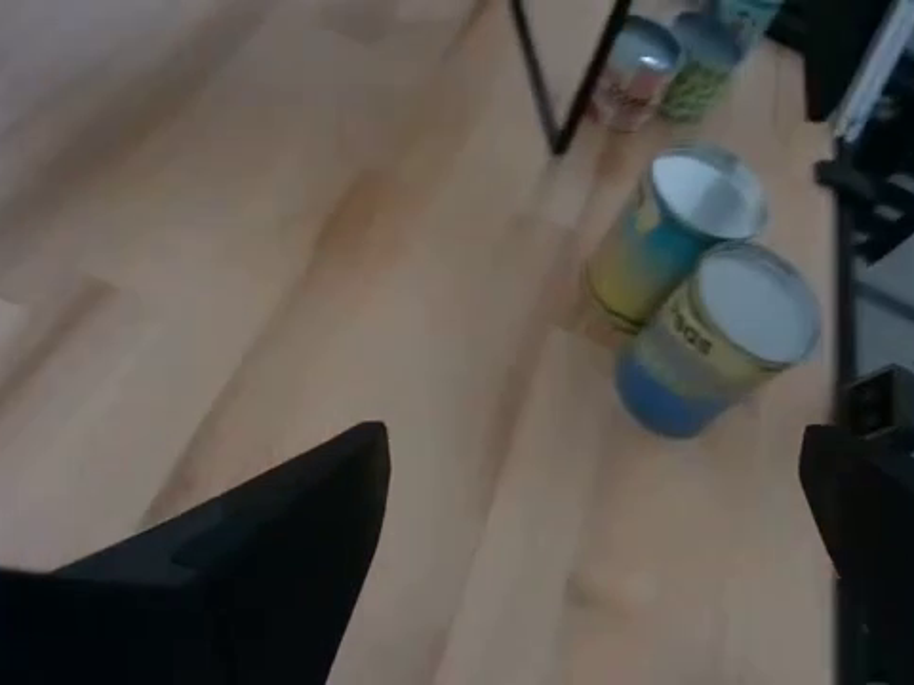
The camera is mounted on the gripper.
- the silver-topped can near [646, 54] forward distance from tips along the tool axis (cm): 38
- the silver-topped can near [646, 54] horizontal side vs hand: right
